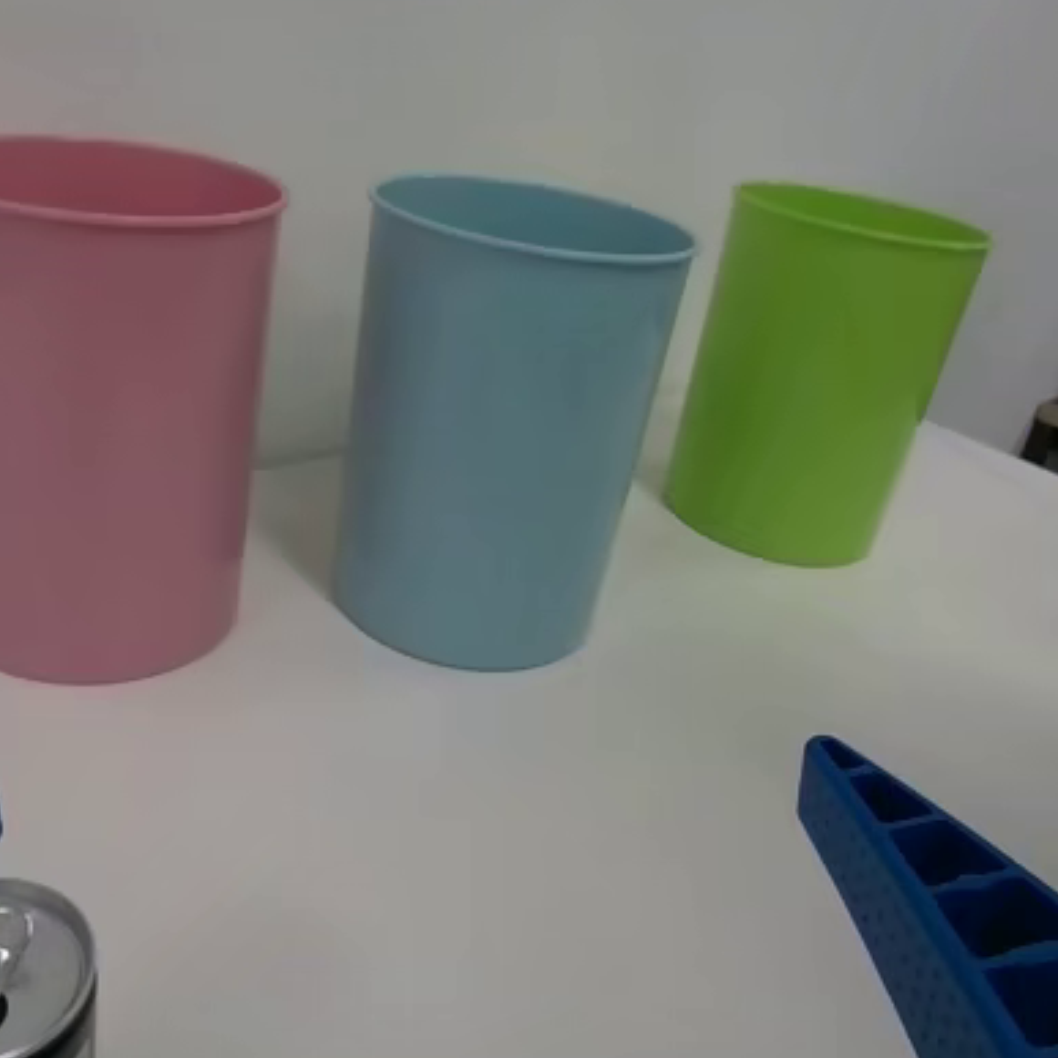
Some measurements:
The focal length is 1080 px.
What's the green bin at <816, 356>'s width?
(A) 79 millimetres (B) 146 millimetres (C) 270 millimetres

B

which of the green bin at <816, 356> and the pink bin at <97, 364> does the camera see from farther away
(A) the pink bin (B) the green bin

B

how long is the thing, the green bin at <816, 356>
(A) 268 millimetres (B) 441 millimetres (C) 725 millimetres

A

